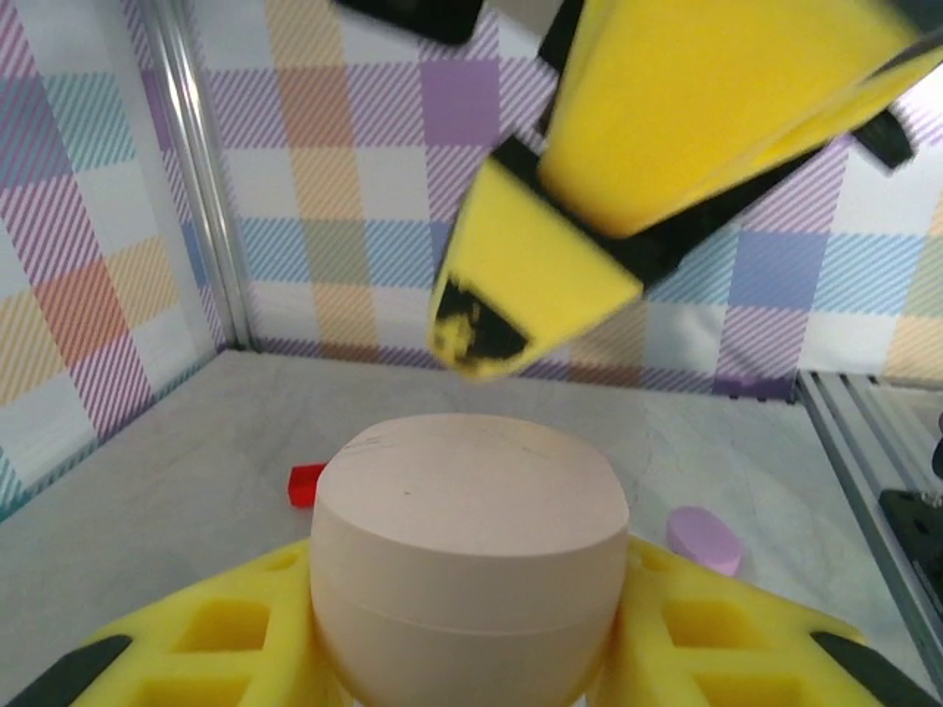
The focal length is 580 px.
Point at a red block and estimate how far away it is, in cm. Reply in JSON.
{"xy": [302, 482], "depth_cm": 49.6}
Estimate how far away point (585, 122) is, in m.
0.070
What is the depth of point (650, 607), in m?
0.064
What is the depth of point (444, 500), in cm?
6.4
